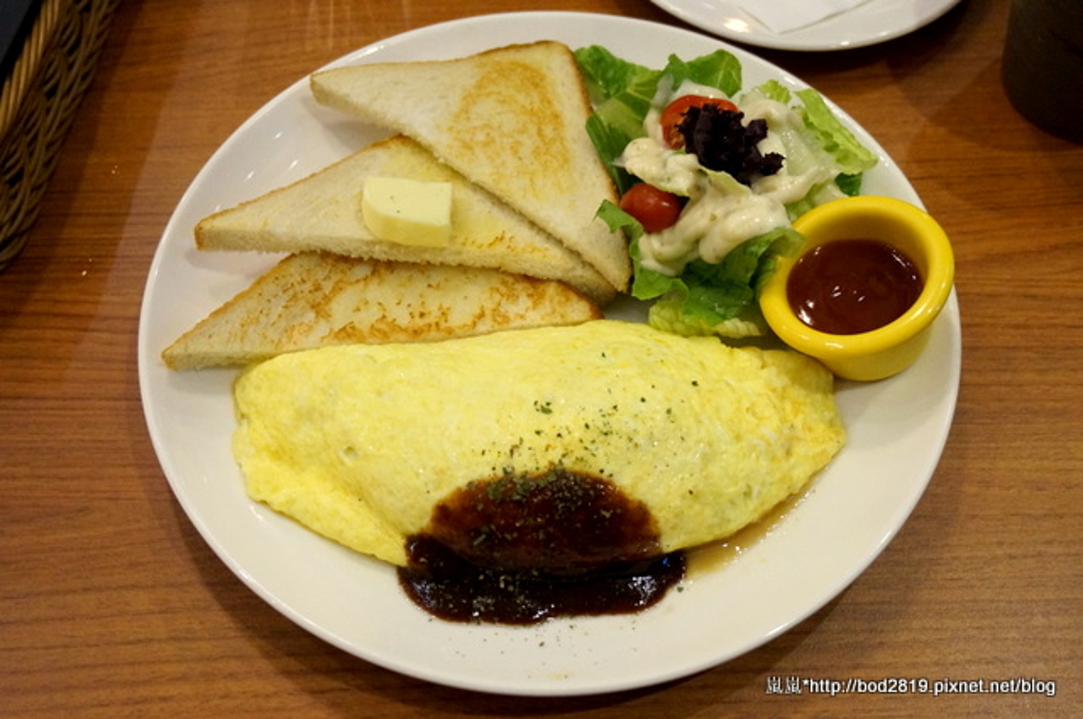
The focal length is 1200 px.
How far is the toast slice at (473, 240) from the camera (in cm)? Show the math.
Edge pixels: (194, 232), (613, 287)
Real size ≈ 15.9 cm
Size in pixels = sqrt((613 - 194)^2 + (287 - 232)^2) = 423 px
Depth = focal length * real size / size in pixels = 1200 * 15.9 / 423 = 45.1 cm
